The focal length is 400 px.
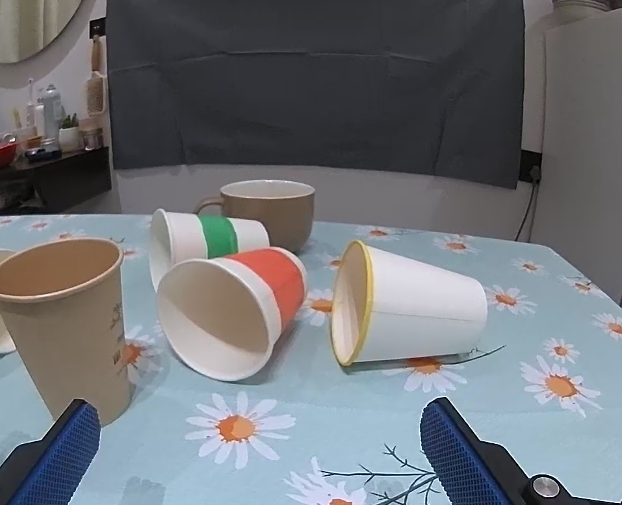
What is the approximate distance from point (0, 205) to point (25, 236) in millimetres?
607

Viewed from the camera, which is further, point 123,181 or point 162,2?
point 123,181

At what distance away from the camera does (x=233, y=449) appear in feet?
0.568

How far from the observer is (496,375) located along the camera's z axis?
240 mm

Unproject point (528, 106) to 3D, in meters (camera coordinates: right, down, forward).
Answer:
(0.609, -0.409, 0.935)

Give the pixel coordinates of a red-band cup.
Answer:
(237, 307)

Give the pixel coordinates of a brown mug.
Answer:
(270,212)

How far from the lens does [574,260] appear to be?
792 millimetres

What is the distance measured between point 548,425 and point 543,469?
39mm

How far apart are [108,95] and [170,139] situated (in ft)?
0.811

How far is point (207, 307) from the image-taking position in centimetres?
23.2

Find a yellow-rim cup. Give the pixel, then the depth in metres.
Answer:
[406,307], 0.222 metres

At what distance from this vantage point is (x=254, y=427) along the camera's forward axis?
0.189 metres

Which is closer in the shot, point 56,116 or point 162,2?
point 162,2

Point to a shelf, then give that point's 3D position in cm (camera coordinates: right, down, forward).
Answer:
(16, 177), at (-72.9, -21.2, 79.8)

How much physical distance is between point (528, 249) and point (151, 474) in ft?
1.785

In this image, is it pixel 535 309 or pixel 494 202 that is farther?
pixel 494 202

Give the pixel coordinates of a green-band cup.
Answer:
(205,242)

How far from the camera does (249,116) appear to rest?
993 mm

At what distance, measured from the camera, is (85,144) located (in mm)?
1015

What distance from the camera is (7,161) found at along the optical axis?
86.0 centimetres

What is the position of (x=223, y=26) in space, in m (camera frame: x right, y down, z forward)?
(-0.206, -0.601, 0.919)
